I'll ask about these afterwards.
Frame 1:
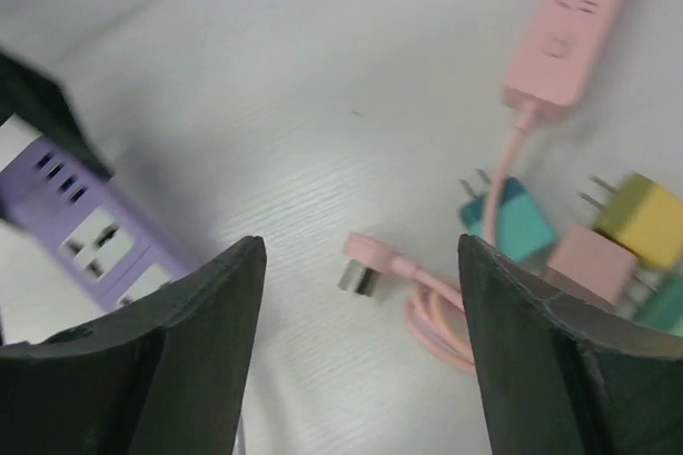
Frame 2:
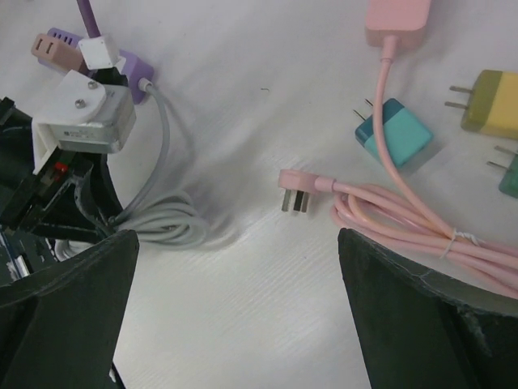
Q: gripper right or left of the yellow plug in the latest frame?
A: Left
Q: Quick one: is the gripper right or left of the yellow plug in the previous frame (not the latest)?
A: Left
